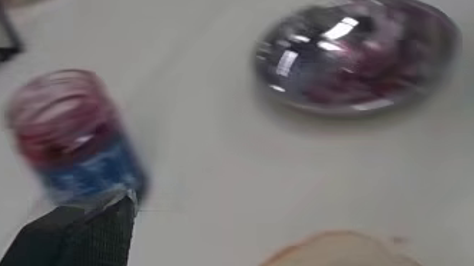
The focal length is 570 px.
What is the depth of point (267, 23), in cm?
48.6
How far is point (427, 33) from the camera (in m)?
0.387
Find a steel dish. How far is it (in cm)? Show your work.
Location: (355, 55)
Endpoints: (253, 63), (458, 48)
Size in the image = sqrt((458 - 253)**2 + (63 - 48)**2) = 206 px
Physical size ~ 13.7 cm
Distance = focal length * physical size / size in the image = 570 * 13.7 / 206 = 37.9 cm
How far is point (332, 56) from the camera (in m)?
0.414
